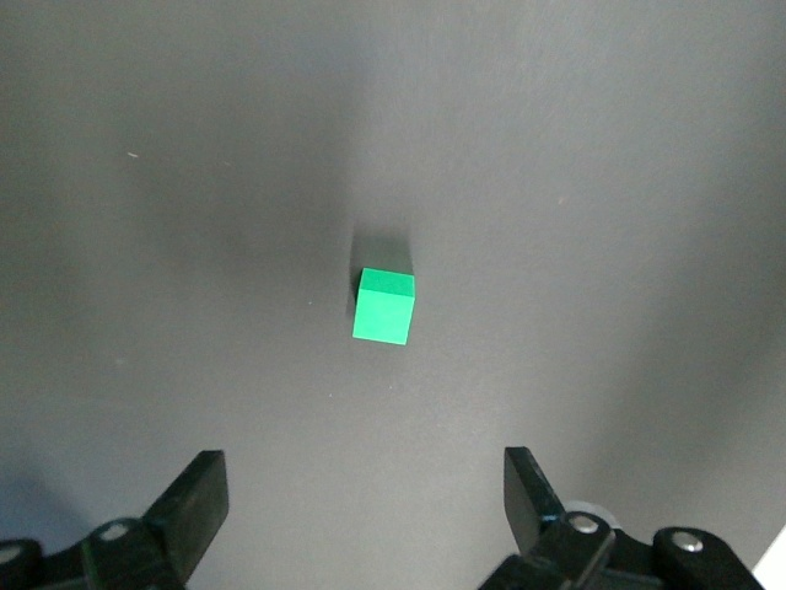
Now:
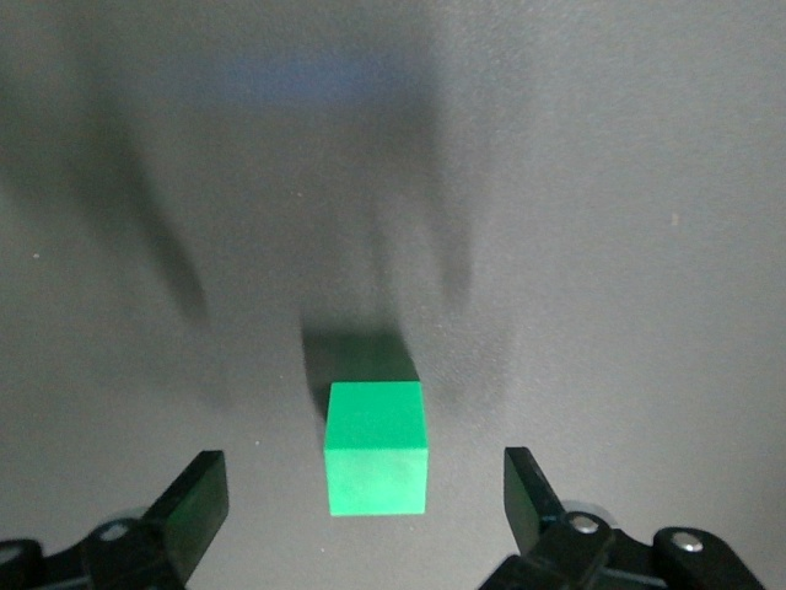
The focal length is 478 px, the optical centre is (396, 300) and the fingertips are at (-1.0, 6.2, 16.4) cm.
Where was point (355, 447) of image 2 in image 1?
[375, 290]
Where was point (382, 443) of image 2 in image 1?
[389, 291]
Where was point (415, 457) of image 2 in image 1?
[407, 301]
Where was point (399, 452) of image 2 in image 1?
[398, 297]
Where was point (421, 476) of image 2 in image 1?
[408, 316]
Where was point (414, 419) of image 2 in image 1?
[408, 284]
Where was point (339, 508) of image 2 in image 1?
[358, 332]
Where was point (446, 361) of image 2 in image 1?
[431, 262]
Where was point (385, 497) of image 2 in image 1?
[385, 328]
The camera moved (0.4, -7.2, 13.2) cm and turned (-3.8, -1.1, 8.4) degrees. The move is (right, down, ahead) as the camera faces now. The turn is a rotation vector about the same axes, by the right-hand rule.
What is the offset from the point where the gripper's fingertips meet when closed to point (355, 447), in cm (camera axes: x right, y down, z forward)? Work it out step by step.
Match in image 1: (375, 290)
Lens distortion: small
Without the rotation = (375, 290) rotated by (3.8, 1.1, -8.4) degrees = (381, 261)
Shift in y = 261 - 447 = -186 px
Pixels from centre = 261 - 300 = -39 px
Depth = (focal length * move down - pixels from centre * move ahead) / shift = (478 * (-7.2) - (-39) * 13.2) / (-186) = (-3441.6 - (-514.8)) / (-186) = -2926.8 / (-186) = 15.7 cm
Right of the camera = (x - centre x) * depth / focal length = (355 - 396) * 15.7 / 478 = -1.3 cm
Down from the camera = (y - centre y) * depth / focal length = (447 - 300) * 15.7 / 478 = 4.8 cm
From the fingertips = (right, down, depth) - fingertips = (-1.3, 4.8, 15.7) - (-1.0, 6.2, 16.4) = (-0.3, -1.4, -0.7) cm
Between the fingers? maybe
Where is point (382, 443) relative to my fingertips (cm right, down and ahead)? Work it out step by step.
Match in image 1: (389, 291)
Lens distortion: small
Without the rotation = (389, 291) rotated by (3.8, 1.1, -8.4) degrees = (395, 260)
Shift in y = 260 - 443 = -183 px
Pixels from centre = 260 - 300 = -40 px
Depth = (focal length * move down - pixels from centre * move ahead) / shift = (478 * (-7.2) - (-40) * 13.2) / (-183) = (-3441.6 - (-528)) / (-183) = -2913.6 / (-183) = 15.9 cm
Right of the camera = (x - centre x) * depth / focal length = (382 - 396) * 15.9 / 478 = -0.5 cm
Down from the camera = (y - centre y) * depth / focal length = (443 - 300) * 15.9 / 478 = 4.8 cm
From the fingertips = (right, down, depth) - fingertips = (-0.5, 4.8, 15.9) - (-1.0, 6.2, 16.4) = (0.5, -1.4, -0.5) cm
Between the fingers? maybe
